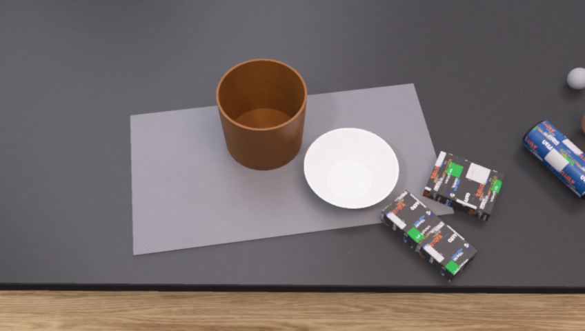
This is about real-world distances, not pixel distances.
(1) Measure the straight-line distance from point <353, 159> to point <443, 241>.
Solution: About 7.9 inches.
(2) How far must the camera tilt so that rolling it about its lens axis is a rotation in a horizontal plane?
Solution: About 32°.
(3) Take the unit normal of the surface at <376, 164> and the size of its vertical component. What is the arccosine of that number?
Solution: About 48°.
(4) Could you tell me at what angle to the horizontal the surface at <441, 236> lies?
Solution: About 0°.
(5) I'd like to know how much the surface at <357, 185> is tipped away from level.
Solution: About 0°.
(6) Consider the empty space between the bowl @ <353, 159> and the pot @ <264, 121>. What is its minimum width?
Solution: About 0.8 inches.
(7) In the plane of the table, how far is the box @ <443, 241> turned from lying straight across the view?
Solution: About 47°.
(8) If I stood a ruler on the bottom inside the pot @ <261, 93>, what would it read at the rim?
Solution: About 4.6 inches.
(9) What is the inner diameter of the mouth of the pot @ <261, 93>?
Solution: About 5.1 inches.
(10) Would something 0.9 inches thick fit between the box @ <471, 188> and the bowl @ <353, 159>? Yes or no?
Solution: Yes.
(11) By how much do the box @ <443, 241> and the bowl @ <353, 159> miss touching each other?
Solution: About 0.6 inches.
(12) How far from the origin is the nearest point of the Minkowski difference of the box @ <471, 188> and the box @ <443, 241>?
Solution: About 1.0 inches.
